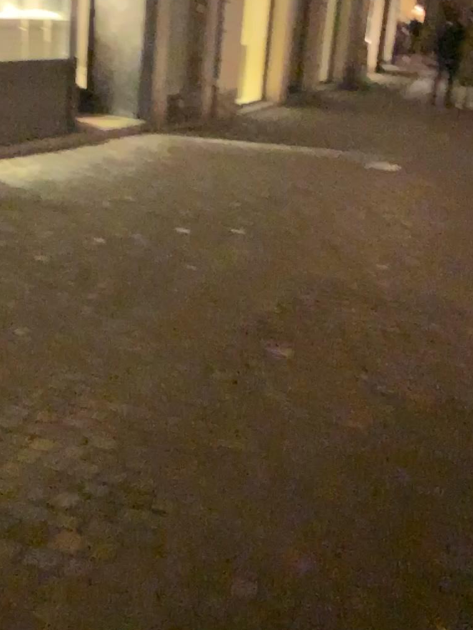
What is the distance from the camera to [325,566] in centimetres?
267

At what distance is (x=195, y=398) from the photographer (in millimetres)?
3787

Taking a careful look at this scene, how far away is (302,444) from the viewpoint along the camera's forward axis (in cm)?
344

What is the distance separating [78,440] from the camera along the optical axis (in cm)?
333

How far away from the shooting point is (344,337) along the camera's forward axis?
184 inches

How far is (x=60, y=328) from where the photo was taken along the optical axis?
4.42m

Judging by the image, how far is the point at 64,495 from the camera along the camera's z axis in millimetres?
2932

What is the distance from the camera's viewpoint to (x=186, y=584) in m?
2.52

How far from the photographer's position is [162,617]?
2375 millimetres
